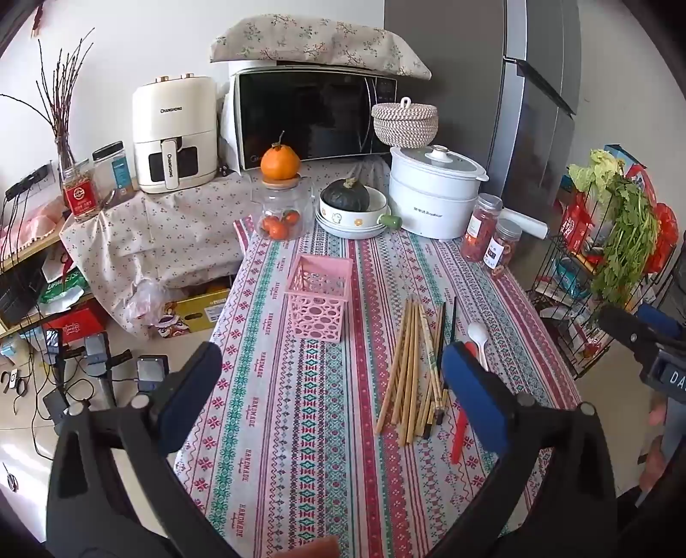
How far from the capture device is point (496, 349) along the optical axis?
0.349m

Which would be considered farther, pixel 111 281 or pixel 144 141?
pixel 111 281

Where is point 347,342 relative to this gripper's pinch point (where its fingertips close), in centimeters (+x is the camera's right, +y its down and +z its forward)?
(2.4, 6.9, 23.7)

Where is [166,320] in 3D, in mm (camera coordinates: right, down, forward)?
(-478, 145, 646)

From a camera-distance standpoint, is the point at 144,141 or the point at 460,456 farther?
the point at 144,141

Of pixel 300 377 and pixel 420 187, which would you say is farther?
pixel 420 187

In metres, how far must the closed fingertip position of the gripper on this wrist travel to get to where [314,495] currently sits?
0.211

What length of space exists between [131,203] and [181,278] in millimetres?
243

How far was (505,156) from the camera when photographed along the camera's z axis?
0.562m

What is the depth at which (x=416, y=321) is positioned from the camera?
395 millimetres

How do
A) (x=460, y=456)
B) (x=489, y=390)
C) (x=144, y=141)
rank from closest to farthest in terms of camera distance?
(x=489, y=390) < (x=460, y=456) < (x=144, y=141)

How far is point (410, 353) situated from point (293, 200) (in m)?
0.372

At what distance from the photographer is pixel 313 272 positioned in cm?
37.0

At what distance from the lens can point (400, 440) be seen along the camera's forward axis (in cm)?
24.9

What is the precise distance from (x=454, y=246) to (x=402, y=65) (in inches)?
20.17

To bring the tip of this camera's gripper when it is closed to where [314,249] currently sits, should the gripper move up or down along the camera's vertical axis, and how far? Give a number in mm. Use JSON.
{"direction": "up", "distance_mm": 76}

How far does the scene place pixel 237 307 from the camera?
15.89 inches

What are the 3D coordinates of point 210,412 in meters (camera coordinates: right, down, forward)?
(-0.148, 0.175, 0.265)

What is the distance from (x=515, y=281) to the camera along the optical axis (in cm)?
47.8

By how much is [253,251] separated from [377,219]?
0.870 feet

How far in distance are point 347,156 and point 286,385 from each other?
611mm

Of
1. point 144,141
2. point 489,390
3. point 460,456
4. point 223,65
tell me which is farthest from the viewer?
point 223,65

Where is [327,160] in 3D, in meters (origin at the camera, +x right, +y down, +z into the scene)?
(-0.010, -0.313, 0.712)

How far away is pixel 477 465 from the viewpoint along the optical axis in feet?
0.691

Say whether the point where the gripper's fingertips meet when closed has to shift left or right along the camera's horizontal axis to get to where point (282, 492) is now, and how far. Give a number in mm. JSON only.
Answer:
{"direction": "left", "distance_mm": 51}

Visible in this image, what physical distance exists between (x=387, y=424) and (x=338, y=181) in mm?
470

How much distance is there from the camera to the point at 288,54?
42.1cm
